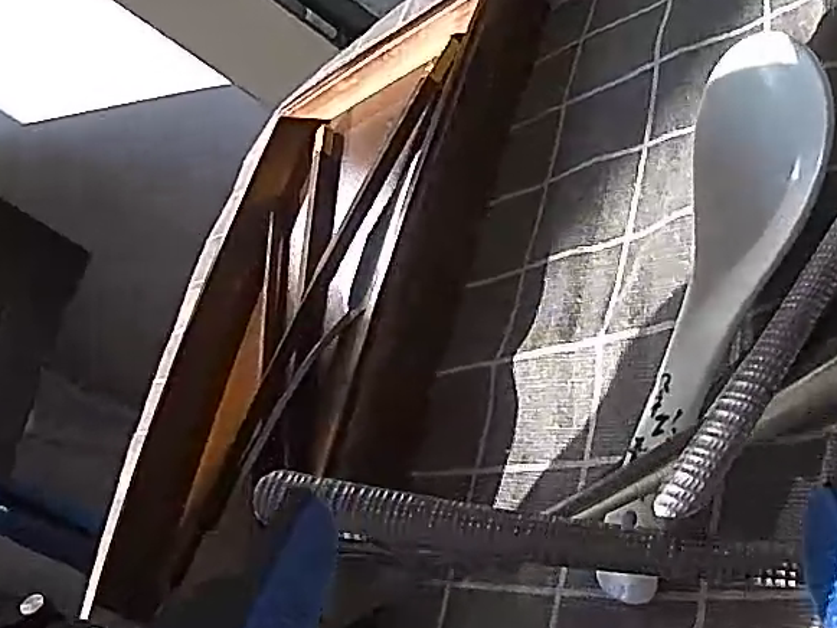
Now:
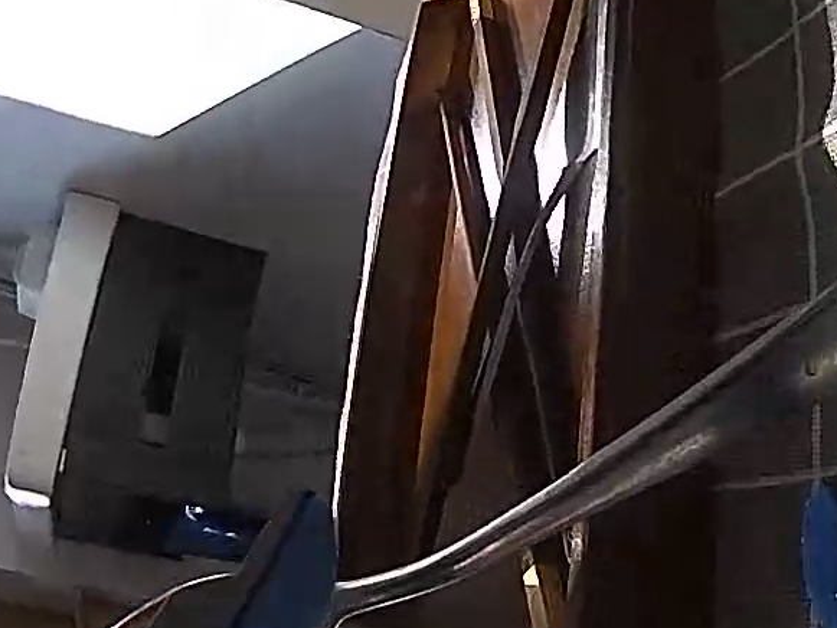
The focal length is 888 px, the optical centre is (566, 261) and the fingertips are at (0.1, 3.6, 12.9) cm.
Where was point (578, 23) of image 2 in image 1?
[387, 196]
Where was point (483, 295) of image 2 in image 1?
[265, 387]
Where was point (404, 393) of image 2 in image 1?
[189, 442]
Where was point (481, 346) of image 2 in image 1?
[254, 428]
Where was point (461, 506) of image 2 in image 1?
[211, 548]
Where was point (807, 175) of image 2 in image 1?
[495, 383]
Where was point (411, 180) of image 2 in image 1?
[233, 270]
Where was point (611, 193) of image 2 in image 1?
[367, 345]
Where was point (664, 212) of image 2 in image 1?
[400, 373]
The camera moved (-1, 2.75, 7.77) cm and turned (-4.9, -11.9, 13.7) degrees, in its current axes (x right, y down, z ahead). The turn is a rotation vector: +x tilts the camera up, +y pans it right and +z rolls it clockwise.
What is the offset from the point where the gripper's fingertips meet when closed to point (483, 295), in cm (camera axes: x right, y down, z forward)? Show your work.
In image 1: (265, 387)
Lens distortion: too large to triangulate
Estimated depth ≈ 24.5 cm
Right of the camera = (x − centre x) × depth / focal length = (483 − 566) × 24.5 / 888 = -2.3 cm
Down from the camera = (y − centre y) × depth / focal length = (295 − 261) × 24.5 / 888 = 0.9 cm
From the fingertips = (right, down, depth) − fingertips = (-2.3, 0.9, 24.5) − (0.1, 3.6, 12.9) = (-2.4, -2.7, 11.6) cm
If I closed now, would that point be between the fingertips? no
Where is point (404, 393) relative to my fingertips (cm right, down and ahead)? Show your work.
In image 1: (189, 442)
Lens distortion: too large to triangulate
Estimated depth ≈ 32.0 cm
Right of the camera ≈ -6.0 cm
Down from the camera ≈ 4.9 cm
From the fingertips = (right, down, depth) − fingertips = (-6.0, 4.9, 32.0) − (0.1, 3.6, 12.9) = (-6.1, 1.3, 19.1) cm
If I closed now, would that point be between the fingertips? no
